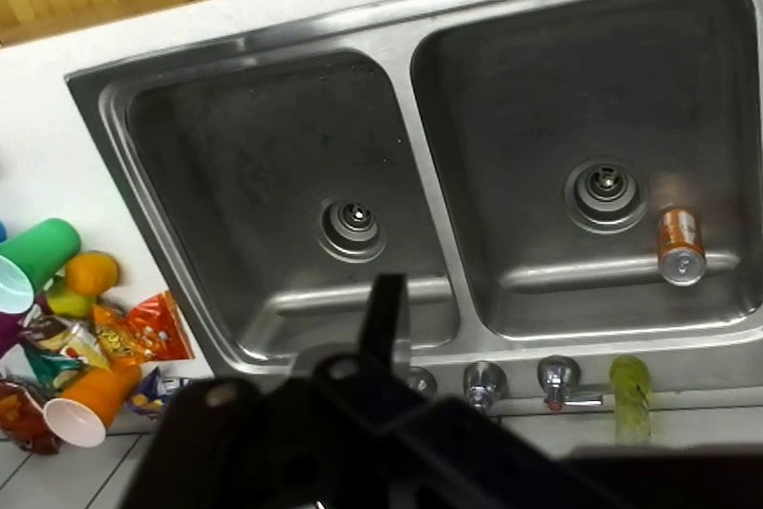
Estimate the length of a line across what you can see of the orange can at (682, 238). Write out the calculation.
Actual size ≈ 10.0 cm
Edges: (682, 209), (682, 286)
Apparent size = 286 − 209 = 77 px
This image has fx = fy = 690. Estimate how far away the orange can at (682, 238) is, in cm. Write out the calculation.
Distance from the camera = focal length × actual size / apparent size = 690 × 10.0 / 77 = 89.6 cm
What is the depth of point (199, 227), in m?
1.00
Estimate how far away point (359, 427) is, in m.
0.10
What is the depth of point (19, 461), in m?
1.12
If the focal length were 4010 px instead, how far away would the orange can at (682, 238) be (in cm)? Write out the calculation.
Distance from the camera = focal length × actual size / apparent size = 4010 × 10.0 / 77 = 520.8 cm
